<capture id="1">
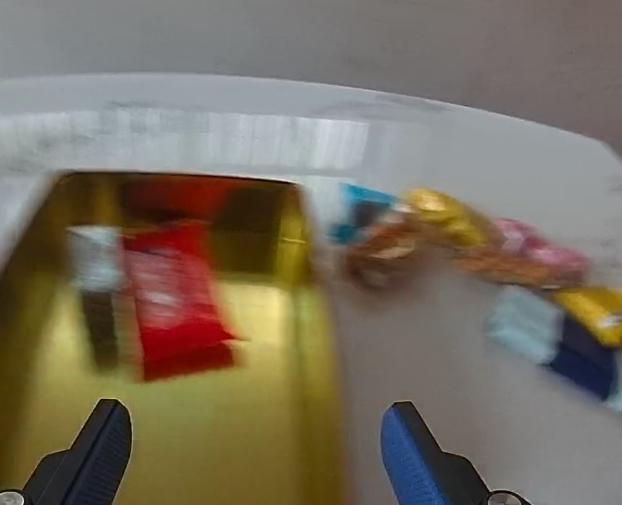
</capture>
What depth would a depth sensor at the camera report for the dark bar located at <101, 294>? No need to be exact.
24 centimeters.
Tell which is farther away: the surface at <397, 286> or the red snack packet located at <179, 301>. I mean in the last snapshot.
The surface at <397, 286>.
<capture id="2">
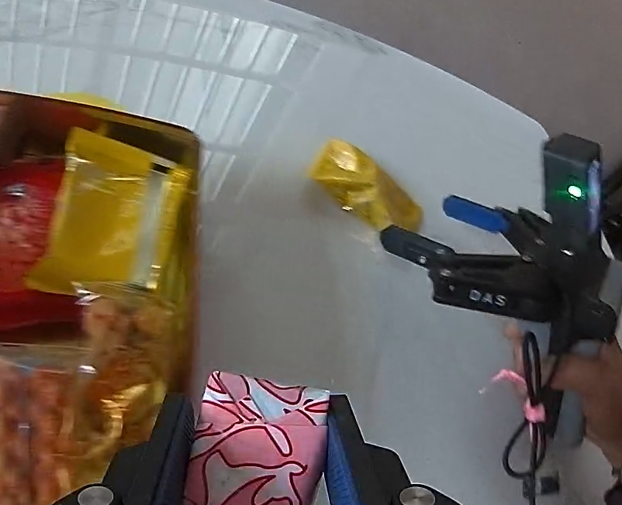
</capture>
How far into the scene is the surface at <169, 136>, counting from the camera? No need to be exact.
26 centimeters.
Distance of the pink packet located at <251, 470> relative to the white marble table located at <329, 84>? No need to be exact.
43 centimeters.
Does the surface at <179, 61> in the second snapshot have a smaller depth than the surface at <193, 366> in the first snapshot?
No.
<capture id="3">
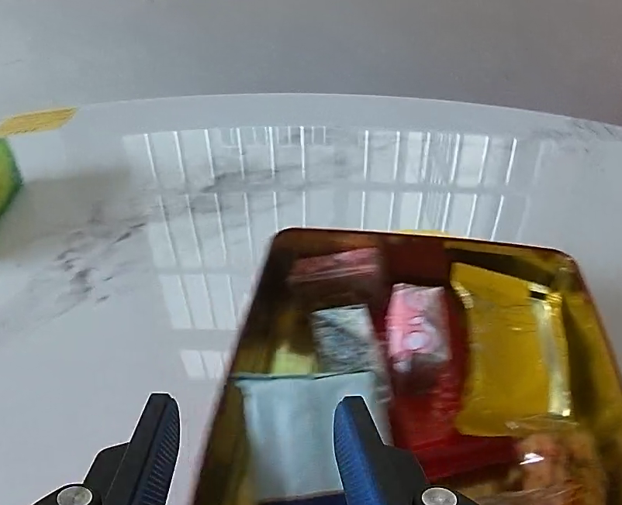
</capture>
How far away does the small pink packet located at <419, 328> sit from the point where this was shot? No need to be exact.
21 centimeters.
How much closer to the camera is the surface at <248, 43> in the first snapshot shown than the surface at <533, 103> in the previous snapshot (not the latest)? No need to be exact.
44 centimeters.
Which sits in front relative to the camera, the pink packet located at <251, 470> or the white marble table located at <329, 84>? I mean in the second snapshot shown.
The pink packet.
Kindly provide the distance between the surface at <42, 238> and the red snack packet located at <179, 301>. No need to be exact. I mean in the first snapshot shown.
10 centimeters.
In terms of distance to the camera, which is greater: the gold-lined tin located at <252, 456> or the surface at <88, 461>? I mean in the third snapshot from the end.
The gold-lined tin located at <252, 456>.
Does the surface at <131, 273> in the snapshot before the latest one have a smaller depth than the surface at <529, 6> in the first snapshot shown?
Yes.
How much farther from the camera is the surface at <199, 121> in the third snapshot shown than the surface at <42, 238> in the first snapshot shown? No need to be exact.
23 centimeters.
